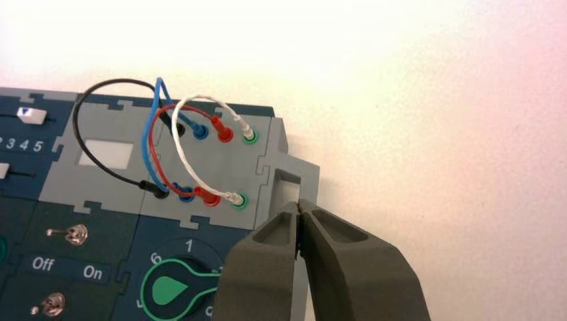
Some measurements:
- Give the depth of the spot at <77, 202> relative to the camera. (in cm) Digits only.
= 25.0
- distance camera the spot at <252, 196>
(in cm) Digits only.
= 23.6
- Am I right that the spot at <434, 182> is closer to the camera than the spot at <36, 261>, or not?
= Nope.
- Camera-wise, the spot at <128, 227> or the spot at <516, 228>, which is closer?
= spot at <128, 227>
- please estimate depth for the spot at <193, 113>
(in cm) Digits only.
= 26.6
